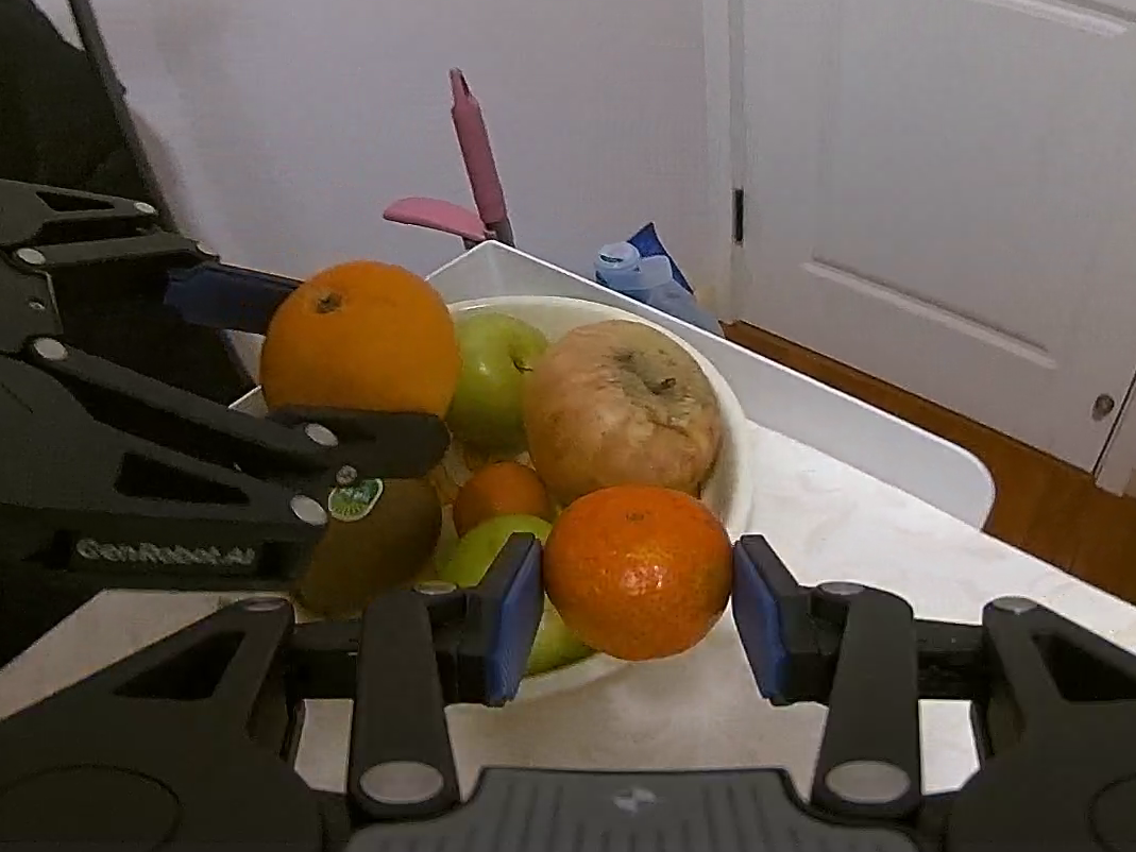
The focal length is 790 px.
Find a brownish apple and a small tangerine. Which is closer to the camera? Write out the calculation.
Brownish apple: pixel (622, 409), depth ≈ 26.1 cm
Small tangerine: pixel (638, 571), depth ≈ 12.8 cm
Compare the depths: 12.8 < 26.1
Answer: small tangerine
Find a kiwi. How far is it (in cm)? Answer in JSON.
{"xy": [377, 537], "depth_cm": 26.2}
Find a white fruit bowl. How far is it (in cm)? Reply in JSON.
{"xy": [733, 414], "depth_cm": 30.3}
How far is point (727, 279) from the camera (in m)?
1.543
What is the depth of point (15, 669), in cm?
24.2
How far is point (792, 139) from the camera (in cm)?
127.5
